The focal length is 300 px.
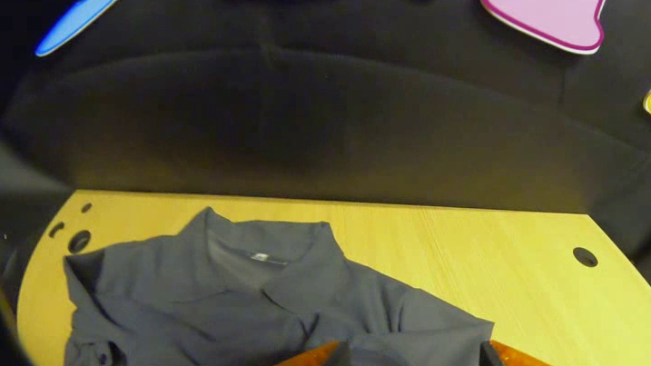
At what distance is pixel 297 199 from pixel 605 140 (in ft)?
1.51

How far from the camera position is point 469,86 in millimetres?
243

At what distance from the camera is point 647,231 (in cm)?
34.2

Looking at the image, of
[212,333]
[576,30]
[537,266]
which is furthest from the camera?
[537,266]

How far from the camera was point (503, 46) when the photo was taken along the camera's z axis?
0.659 ft

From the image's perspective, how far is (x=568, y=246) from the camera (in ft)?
1.11

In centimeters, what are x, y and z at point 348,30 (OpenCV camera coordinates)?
(0.7, -14.4, 21.3)

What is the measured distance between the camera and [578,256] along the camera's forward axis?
1.032 feet

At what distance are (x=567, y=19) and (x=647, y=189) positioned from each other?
0.51m

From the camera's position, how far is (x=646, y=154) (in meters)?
0.26

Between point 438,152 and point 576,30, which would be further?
point 438,152

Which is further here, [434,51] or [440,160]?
[440,160]

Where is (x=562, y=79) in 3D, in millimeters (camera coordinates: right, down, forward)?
(228, -137, 210)

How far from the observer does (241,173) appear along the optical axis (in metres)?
0.37

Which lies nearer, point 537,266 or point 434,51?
point 434,51

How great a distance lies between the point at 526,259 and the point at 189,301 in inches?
17.26

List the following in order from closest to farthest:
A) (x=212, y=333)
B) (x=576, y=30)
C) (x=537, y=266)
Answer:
(x=576, y=30)
(x=212, y=333)
(x=537, y=266)

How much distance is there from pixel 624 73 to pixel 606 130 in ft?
0.36

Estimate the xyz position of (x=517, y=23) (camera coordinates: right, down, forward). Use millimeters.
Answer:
(143, -165, 173)

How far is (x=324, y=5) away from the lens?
196mm

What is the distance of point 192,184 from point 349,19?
12.27 inches

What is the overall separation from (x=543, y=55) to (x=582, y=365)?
1.258 feet

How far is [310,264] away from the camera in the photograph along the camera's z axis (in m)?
0.32
